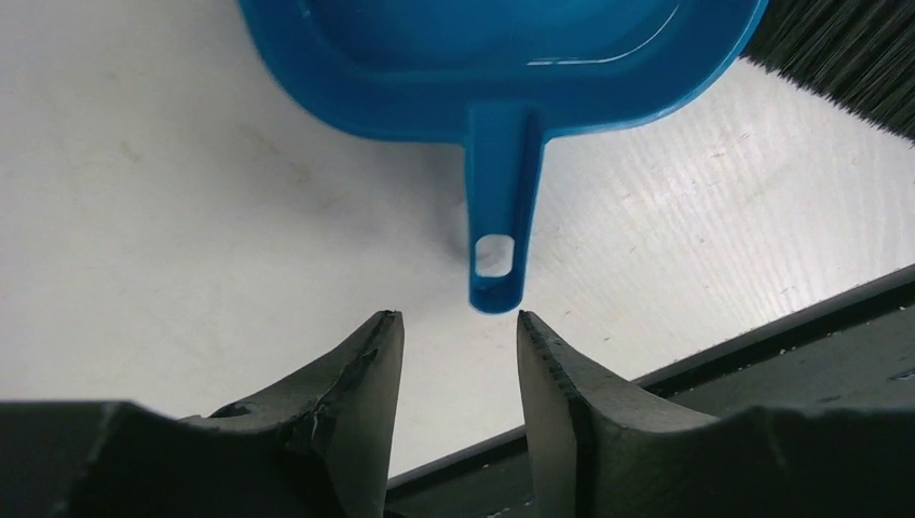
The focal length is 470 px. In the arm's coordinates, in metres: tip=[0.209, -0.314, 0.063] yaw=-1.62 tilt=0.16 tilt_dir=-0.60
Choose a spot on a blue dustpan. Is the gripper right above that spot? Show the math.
Blue dustpan: pixel (490, 75)
Where the gripper would land: (461, 250)
Offset right in the picture ≈ 0.008 m
Offset up in the picture ≈ 0.067 m
Picture right, in the arm's axes = (cos(yaw), sin(yaw)) = (cos(-1.62), sin(-1.62)) = (-0.049, -0.999)
Picture up, in the arm's axes = (-sin(yaw), cos(yaw)) = (0.999, -0.049)
Move = offset right × picture right + offset up × picture up = 0.008 × (-0.049, -0.999) + 0.067 × (0.999, -0.049) = (0.067, -0.011) m
Target = tip + move = (0.209, -0.314) + (0.067, -0.011) = (0.276, -0.325) m
Length of the move = √(0.067² + (-0.011)²) = 0.068 m
Lined up (within 0.02 m)? 0.068 ≥ 0.02, so no
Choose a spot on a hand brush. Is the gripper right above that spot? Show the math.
Hand brush: pixel (833, 43)
Where the gripper would land: (461, 250)
Offset right in the picture ≈ 0.103 m
Offset up in the picture ≈ 0.074 m
Picture right, in the arm's axes = (cos(yaw), sin(yaw)) = (cos(-1.62), sin(-1.62)) = (-0.049, -0.999)
Picture up, in the arm's axes = (-sin(yaw), cos(yaw)) = (0.999, -0.049)
Move = offset right × picture right + offset up × picture up = 0.103 × (-0.049, -0.999) + 0.074 × (0.999, -0.049) = (0.069, -0.107) m
Target = tip + move = (0.209, -0.314) + (0.069, -0.107) = (0.278, -0.421) m
Length of the move = √(0.069² + (-0.107)²) = 0.127 m
Lined up (within 0.02 m)? 0.127 ≥ 0.02, so no
